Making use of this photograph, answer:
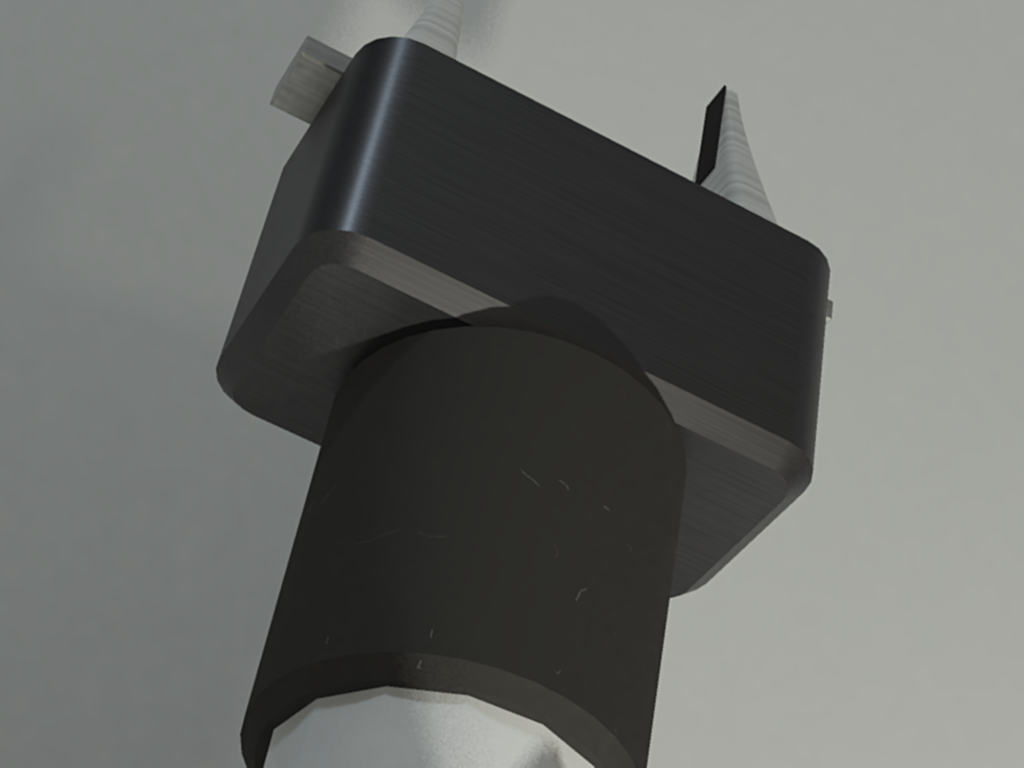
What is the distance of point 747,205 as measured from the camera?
0.460 metres

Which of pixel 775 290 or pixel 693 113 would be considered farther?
pixel 693 113

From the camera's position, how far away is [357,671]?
344 millimetres

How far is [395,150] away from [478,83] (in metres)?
0.029

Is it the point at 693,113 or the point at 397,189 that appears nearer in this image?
the point at 397,189

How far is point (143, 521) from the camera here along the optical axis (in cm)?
58.4

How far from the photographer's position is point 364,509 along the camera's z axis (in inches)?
14.43

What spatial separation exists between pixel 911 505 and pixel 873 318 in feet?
0.212

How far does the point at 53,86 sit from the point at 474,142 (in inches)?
12.28

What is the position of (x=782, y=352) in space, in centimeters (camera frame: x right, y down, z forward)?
(5.0, -0.6, 42.1)

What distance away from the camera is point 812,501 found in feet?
1.918

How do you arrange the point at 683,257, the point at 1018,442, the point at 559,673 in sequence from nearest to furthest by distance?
the point at 559,673, the point at 683,257, the point at 1018,442

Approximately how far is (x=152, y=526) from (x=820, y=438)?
0.175 m

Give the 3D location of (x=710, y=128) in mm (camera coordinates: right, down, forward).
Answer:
(43, -56, 494)

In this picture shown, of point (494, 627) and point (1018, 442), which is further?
point (1018, 442)

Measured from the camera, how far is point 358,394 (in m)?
0.392

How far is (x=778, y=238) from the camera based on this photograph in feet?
1.442

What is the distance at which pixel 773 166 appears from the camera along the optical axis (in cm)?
66.4

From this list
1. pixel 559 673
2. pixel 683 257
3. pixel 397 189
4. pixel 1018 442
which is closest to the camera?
pixel 559 673

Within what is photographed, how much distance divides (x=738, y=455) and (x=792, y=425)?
1.2 cm

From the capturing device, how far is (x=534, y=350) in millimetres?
385

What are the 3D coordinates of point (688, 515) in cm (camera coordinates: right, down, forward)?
(3.3, 2.4, 42.1)

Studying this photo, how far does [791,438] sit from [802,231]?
9.69 inches
